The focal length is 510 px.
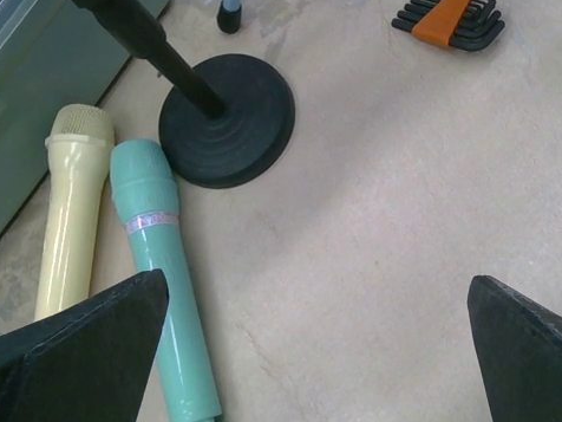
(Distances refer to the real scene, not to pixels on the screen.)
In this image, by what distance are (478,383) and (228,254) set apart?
0.190m

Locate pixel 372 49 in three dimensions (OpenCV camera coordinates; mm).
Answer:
(71, -124, 383)

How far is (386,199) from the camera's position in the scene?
34.7cm

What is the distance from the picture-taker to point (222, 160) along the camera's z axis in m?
0.382

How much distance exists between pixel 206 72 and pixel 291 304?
0.634 feet

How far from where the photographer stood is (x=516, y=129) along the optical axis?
32.8cm

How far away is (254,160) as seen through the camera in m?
0.375

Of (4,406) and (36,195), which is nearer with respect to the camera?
(4,406)

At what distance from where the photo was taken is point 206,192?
1.305 ft

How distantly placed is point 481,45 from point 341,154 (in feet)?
0.406

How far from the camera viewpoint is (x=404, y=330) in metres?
0.319

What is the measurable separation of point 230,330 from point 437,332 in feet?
0.460

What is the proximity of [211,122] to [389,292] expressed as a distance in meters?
0.181

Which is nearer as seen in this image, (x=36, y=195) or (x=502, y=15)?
(x=502, y=15)

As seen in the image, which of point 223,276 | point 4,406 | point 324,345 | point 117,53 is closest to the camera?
point 4,406

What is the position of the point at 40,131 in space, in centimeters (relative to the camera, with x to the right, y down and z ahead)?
(-18.5, -6.2, 41.7)

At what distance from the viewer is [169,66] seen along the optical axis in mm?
324

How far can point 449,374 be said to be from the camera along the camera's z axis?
0.303 meters

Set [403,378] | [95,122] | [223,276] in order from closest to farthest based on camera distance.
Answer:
[403,378]
[223,276]
[95,122]

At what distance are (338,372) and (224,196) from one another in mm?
153

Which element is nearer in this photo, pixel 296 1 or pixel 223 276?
pixel 223 276

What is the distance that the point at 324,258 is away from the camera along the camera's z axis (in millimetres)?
351

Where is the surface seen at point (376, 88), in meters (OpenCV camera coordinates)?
(0.071, -0.092, 0.373)
